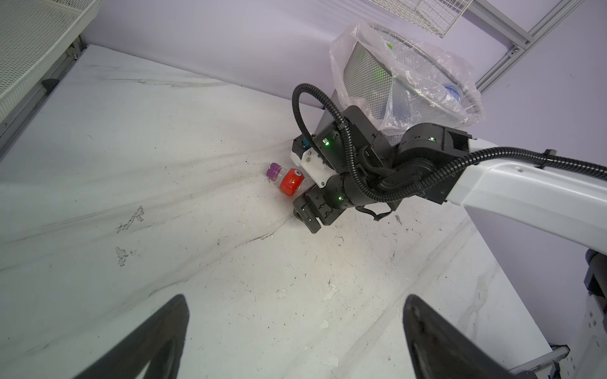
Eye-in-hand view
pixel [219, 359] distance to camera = 282mm
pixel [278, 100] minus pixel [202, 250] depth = 309mm
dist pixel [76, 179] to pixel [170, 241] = 172mm
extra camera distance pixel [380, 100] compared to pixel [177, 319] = 223mm
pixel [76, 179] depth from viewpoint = 332mm
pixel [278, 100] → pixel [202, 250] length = 471mm
